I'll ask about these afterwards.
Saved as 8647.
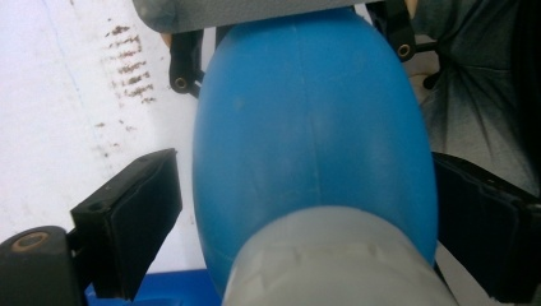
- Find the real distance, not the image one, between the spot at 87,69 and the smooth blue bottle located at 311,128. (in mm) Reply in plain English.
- About 282 mm, straight-line.
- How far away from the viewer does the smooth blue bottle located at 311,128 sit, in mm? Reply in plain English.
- It's about 64 mm away.
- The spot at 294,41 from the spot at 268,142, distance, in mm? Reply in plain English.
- That's roughly 27 mm.
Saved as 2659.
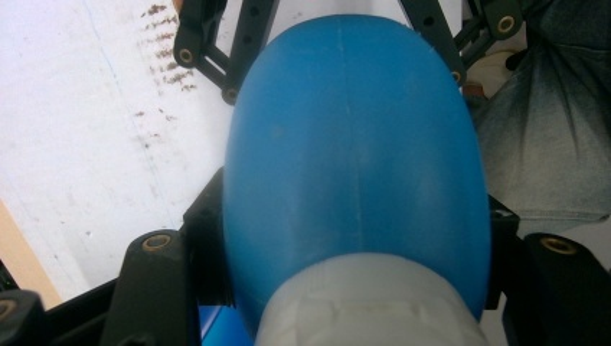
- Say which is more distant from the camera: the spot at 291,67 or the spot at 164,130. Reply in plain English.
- The spot at 164,130, by depth.
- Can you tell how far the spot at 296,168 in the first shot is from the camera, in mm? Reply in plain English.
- I'd say 64 mm.
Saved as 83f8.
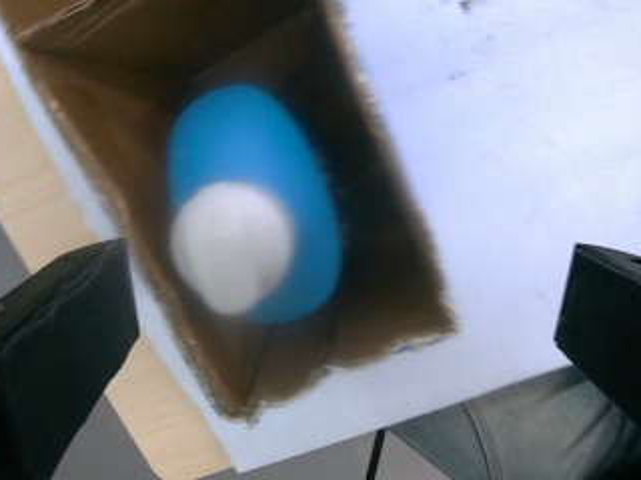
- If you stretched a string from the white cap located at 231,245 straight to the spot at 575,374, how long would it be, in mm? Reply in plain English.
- Looks like 491 mm.
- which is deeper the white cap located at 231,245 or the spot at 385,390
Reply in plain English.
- My answer is the spot at 385,390.
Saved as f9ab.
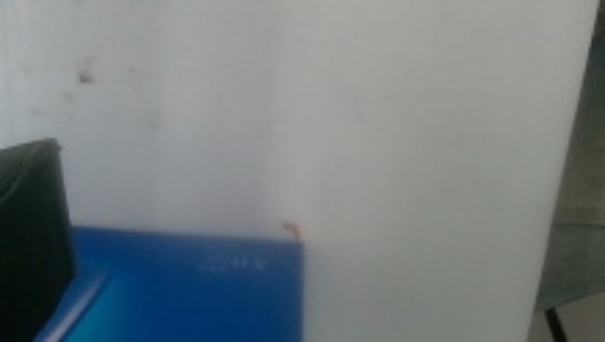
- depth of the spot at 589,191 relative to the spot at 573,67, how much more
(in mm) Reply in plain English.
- The gap is 118 mm.
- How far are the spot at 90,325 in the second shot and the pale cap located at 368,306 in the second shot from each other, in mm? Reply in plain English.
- Roughly 59 mm.
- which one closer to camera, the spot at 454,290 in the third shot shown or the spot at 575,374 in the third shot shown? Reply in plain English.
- I'd say the spot at 454,290 in the third shot shown.
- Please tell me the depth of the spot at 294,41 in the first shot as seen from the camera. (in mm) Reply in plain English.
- Around 70 mm.
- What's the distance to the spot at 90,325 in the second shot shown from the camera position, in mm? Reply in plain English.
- 66 mm or so.
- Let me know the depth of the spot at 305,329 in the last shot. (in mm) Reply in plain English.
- About 359 mm from the camera.
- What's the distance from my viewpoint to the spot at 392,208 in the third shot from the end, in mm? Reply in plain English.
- 67 mm.
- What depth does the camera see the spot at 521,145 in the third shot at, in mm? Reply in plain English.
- About 287 mm from the camera.
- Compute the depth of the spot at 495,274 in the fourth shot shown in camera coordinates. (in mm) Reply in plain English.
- The spot at 495,274 in the fourth shot shown sits about 348 mm away.
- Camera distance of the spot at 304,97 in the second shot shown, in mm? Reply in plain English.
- Depth: 72 mm.
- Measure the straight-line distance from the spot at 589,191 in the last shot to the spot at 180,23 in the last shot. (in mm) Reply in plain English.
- I get 306 mm.
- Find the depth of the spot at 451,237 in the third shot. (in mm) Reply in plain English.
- Its depth is about 305 mm.
